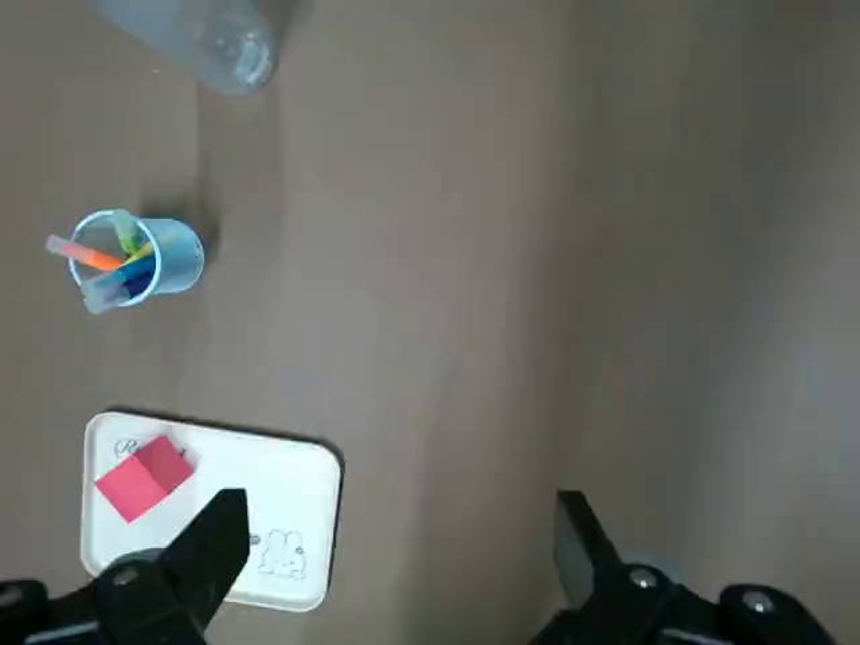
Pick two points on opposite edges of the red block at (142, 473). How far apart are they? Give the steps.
Actual size ≈ 5.6 cm
Endpoints: (129, 456), (160, 498)
Size in pixels = √((160 − 129)² + (498 − 456)²) = 52 px
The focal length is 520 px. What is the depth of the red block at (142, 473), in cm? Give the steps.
Depth = focal length × actual size / size in pixels = 520 × 5.6 / 52 = 56.0 cm
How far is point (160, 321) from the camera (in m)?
0.59
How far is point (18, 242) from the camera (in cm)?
58.3
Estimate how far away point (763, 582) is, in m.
0.62
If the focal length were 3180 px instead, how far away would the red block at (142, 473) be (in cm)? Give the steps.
Depth = focal length × actual size / size in pixels = 3180 × 5.6 / 52 = 342.5 cm
